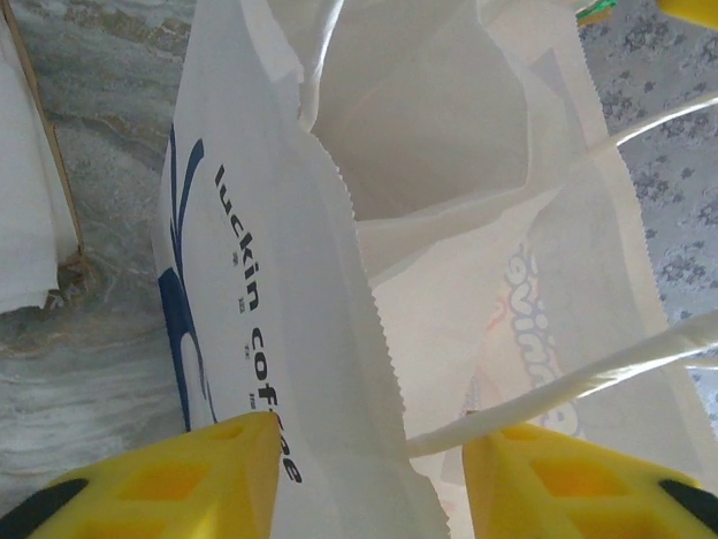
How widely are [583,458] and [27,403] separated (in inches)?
13.37

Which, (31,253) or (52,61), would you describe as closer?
(31,253)

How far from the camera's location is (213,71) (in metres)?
0.14

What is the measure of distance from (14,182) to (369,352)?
31.5cm

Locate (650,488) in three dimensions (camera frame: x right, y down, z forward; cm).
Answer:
(3.9, 3.0, 6.0)

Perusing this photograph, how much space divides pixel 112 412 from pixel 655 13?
0.68 meters

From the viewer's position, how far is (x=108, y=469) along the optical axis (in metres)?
0.07

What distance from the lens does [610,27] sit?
55.4 cm

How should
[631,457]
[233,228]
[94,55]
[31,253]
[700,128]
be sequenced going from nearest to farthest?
1. [631,457]
2. [233,228]
3. [31,253]
4. [94,55]
5. [700,128]

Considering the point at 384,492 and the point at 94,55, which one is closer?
the point at 384,492

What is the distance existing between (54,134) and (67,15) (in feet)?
0.41

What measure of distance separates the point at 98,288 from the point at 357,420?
11.85 inches

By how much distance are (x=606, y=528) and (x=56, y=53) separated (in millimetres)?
445

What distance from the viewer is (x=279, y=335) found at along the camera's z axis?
0.416 ft

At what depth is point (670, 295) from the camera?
23.25 inches

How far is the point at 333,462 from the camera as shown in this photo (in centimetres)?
10.5

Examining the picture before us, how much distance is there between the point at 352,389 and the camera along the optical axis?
9.4cm

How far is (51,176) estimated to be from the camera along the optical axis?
1.000 ft

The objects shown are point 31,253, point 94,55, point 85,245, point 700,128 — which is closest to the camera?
point 31,253

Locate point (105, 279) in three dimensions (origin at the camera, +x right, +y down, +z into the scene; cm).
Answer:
(-18.6, 0.7, 33.1)

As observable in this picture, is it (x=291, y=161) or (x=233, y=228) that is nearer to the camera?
(x=291, y=161)

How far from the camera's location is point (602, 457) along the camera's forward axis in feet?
0.23

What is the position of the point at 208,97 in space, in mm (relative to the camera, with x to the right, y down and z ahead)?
(-50, -57, 150)
